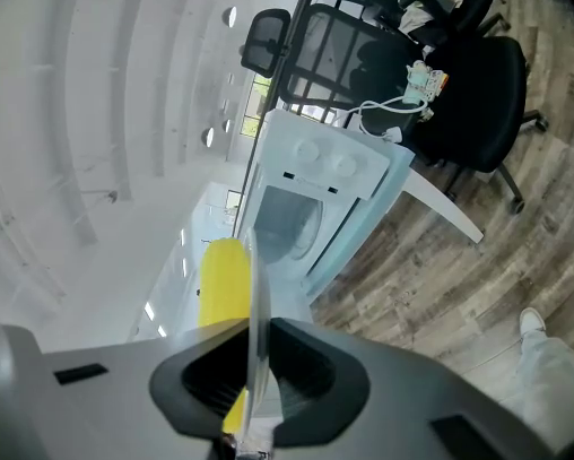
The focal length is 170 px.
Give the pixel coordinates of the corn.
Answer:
[220,284]

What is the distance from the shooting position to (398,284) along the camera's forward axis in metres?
0.930

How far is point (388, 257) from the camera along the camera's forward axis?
1056 millimetres

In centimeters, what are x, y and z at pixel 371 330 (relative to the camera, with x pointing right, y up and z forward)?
(58.2, -66.3, 100.2)

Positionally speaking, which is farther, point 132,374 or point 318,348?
point 318,348

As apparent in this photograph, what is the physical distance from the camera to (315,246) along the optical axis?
1.518 feet

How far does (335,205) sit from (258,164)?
7.60 inches

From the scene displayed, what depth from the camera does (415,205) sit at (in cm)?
93.9

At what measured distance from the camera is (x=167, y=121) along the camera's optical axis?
127.04 inches

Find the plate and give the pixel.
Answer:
(257, 288)

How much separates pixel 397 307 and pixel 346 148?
101.6 centimetres

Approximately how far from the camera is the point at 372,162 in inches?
11.35

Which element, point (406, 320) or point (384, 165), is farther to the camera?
point (406, 320)

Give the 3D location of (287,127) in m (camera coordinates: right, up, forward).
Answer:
(0.004, 0.161, 0.246)

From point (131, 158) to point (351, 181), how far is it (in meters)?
4.272

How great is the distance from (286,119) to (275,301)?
0.430 metres

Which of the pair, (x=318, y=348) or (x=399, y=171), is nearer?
(x=318, y=348)

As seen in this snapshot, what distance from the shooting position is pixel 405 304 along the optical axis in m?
0.843

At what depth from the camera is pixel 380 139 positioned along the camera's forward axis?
1.122 feet
